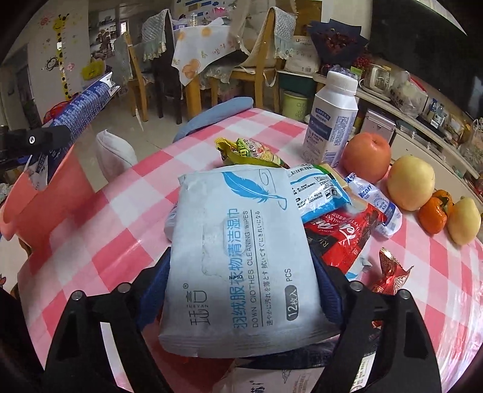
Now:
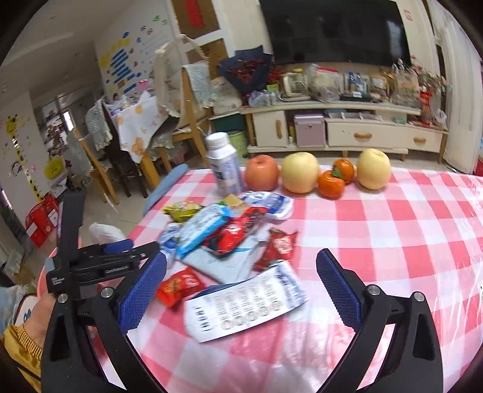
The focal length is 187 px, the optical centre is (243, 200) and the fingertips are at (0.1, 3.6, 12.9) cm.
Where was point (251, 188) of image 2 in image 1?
[353, 169]
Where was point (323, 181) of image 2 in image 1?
[432, 209]
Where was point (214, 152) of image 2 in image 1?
[335, 95]
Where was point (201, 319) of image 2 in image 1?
out of view
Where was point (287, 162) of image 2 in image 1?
[411, 164]
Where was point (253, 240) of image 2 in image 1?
[360, 261]
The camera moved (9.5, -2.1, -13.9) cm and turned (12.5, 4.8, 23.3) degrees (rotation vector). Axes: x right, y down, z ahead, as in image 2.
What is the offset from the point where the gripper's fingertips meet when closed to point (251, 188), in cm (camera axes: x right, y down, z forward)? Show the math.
In image 1: (353, 169)
Lens distortion: too large to triangulate
Depth by eye ≈ 38.3 cm
Right of the camera = (x - centre x) × depth / focal length = (251 - 243) × 38.3 / 187 = 1.6 cm
Down from the camera = (y - centre y) × depth / focal length = (188 - 200) × 38.3 / 187 = -2.5 cm
Offset = (right, down, depth) - fingertips = (1.6, -2.5, 38.3) - (0.1, 3.6, 12.9) = (1.5, -6.1, 25.4) cm
Would the fingertips close on that exact spot? no
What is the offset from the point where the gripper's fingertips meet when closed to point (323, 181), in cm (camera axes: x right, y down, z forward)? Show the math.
In image 1: (432, 209)
Lens distortion: too large to triangulate
Depth by eye ≈ 32.1 cm
Right of the camera ≈ 14.9 cm
Down from the camera ≈ -3.4 cm
Offset = (right, down, depth) - fingertips = (14.9, -3.4, 32.1) - (0.1, 3.6, 12.9) = (14.8, -7.0, 19.2) cm
Would the fingertips close on that exact spot? no
